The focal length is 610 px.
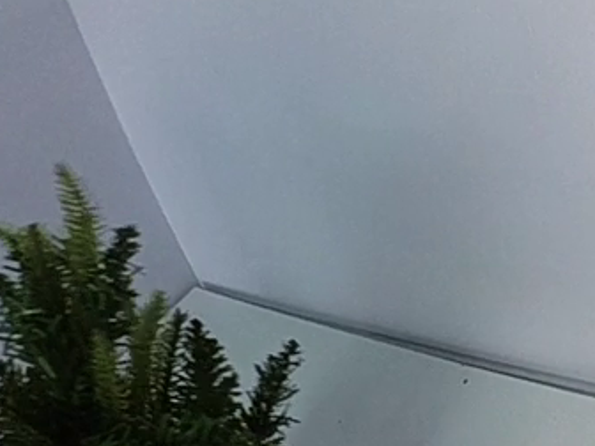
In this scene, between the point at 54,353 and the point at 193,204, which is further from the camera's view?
the point at 193,204

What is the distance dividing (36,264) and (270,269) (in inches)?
22.25

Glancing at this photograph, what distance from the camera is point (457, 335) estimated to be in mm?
652

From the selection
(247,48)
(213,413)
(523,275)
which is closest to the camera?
(213,413)

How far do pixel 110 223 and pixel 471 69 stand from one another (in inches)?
22.41

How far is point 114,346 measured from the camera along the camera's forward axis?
271 millimetres

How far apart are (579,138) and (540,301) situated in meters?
0.18

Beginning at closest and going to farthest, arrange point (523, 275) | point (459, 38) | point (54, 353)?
point (54, 353) → point (459, 38) → point (523, 275)

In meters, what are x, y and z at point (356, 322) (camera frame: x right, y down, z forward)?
(0.075, 0.127, 0.761)

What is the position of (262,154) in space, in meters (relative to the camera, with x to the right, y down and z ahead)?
(-0.039, -0.076, 0.682)

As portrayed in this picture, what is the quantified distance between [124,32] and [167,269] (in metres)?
0.38

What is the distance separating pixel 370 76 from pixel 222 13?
177 millimetres

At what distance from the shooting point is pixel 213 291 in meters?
0.94

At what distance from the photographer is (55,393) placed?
25.6cm

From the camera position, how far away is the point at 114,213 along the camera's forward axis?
2.768 ft

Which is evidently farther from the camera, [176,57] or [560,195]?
[176,57]

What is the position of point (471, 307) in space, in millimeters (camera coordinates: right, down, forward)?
(182, 88, 613)

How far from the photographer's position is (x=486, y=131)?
0.48m

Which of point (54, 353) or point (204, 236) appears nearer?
point (54, 353)

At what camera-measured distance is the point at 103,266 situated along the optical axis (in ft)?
0.89

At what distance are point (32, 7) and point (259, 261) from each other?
17.88 inches

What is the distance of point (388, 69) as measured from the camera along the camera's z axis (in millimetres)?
509

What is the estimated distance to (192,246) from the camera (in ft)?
3.02
